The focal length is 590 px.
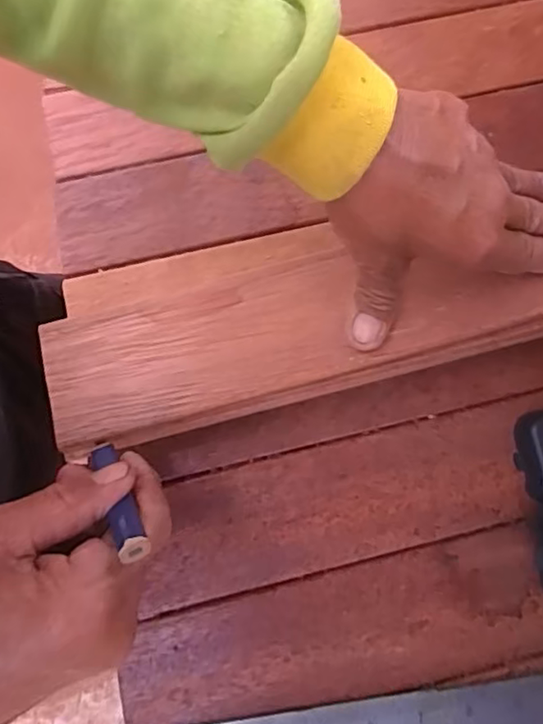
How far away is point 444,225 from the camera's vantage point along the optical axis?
0.740ft

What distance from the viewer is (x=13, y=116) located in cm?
138.9

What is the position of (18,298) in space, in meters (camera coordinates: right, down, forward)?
(-0.210, -0.056, 0.504)

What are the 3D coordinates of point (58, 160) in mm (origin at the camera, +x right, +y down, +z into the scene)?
(-139, -134, 384)

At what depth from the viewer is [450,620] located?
1.065 feet

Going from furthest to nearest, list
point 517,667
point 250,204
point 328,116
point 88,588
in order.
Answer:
1. point 250,204
2. point 517,667
3. point 88,588
4. point 328,116

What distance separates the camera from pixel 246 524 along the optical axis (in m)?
0.341

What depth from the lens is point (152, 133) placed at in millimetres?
382

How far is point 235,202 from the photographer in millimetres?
373

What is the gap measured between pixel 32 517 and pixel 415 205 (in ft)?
0.610

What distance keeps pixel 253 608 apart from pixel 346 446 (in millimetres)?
99

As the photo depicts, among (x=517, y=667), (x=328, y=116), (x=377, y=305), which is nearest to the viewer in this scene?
(x=328, y=116)

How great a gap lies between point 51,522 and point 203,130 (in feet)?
0.510

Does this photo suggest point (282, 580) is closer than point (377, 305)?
No

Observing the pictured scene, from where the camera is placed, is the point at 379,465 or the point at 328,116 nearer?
the point at 328,116

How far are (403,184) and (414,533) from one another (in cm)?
20.5

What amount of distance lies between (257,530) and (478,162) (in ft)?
0.744

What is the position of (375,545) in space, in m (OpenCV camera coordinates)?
(0.059, 0.100, 0.334)

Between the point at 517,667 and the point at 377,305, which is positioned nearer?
the point at 377,305

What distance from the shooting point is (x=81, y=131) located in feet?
1.271

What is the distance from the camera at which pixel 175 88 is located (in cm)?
19.3

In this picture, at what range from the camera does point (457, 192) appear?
223 mm

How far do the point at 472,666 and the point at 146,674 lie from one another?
171 mm
